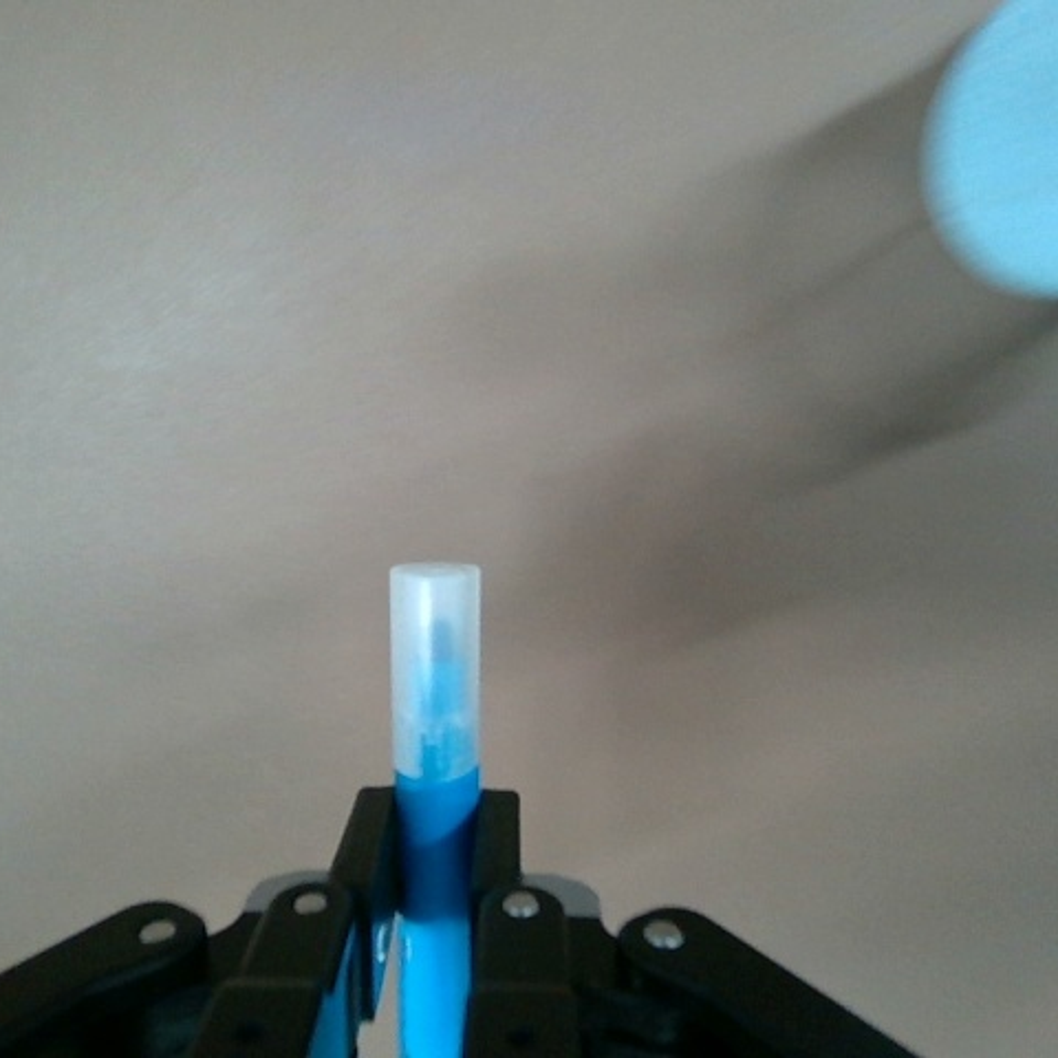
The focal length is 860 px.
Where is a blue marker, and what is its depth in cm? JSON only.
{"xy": [433, 594], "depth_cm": 14.1}
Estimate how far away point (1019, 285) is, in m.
0.227
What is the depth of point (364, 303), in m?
0.240
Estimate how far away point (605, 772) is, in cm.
28.0
